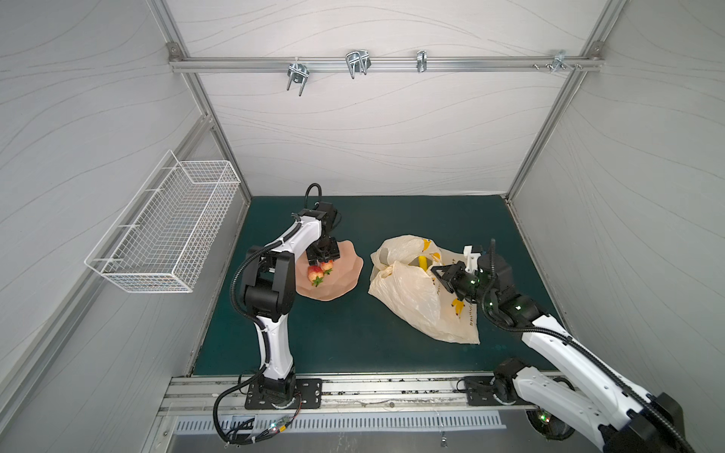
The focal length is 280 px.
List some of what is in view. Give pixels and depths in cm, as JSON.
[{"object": "banana print plastic bag", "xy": [403, 276], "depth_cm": 76.4}, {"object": "aluminium base rail", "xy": [435, 394], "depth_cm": 76.4}]
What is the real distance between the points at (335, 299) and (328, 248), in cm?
16.2
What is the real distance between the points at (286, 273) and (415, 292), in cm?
39.1
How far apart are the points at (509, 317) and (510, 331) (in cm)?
2.7
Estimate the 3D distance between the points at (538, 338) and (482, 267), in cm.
16.3
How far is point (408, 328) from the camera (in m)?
0.82
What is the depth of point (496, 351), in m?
0.83
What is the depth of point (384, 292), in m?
0.82
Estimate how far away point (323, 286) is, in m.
0.96
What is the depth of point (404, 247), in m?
0.93
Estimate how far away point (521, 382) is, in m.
0.62
